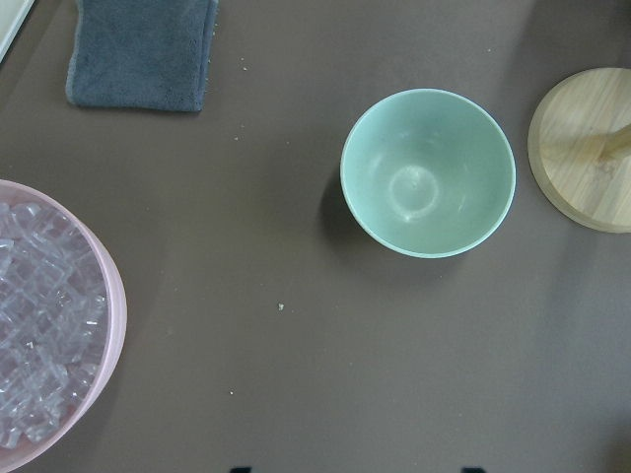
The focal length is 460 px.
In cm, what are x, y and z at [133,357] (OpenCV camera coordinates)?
(-15.6, 10.4, 38.9)

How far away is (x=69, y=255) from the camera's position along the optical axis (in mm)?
339

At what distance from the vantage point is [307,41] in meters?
0.427

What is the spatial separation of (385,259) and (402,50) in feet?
0.644

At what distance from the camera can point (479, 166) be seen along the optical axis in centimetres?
37.1

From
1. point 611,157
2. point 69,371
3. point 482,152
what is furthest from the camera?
point 611,157

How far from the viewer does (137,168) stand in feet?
1.351

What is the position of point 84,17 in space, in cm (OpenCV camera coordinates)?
(-21.7, -20.3, 42.4)

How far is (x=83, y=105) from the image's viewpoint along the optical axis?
0.415 metres

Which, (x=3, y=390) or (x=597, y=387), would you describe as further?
(x=597, y=387)

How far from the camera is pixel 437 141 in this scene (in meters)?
0.387

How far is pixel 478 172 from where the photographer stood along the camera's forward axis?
37.3 cm

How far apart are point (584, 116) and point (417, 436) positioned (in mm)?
312

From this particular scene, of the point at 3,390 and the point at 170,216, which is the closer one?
the point at 3,390

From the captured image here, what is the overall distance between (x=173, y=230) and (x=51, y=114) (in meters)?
0.159

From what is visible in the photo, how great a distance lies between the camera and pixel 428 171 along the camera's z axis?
395 mm

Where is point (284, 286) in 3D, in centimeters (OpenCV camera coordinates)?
(-2.8, 4.4, 39.5)

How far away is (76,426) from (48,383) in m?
0.073

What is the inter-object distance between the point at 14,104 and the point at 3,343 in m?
0.221

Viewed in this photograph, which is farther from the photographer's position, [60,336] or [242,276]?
[242,276]

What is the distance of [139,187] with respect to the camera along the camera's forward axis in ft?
1.342

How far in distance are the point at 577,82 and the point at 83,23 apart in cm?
45.5

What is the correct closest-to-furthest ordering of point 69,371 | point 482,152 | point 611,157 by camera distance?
point 69,371, point 482,152, point 611,157
